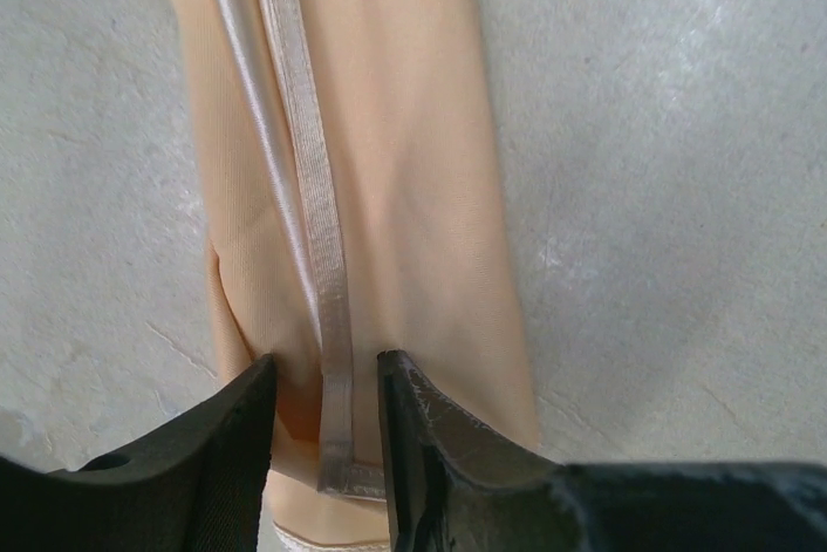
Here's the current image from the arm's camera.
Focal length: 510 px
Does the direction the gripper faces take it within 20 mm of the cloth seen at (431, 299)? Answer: no
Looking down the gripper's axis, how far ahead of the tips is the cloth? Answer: 9 mm
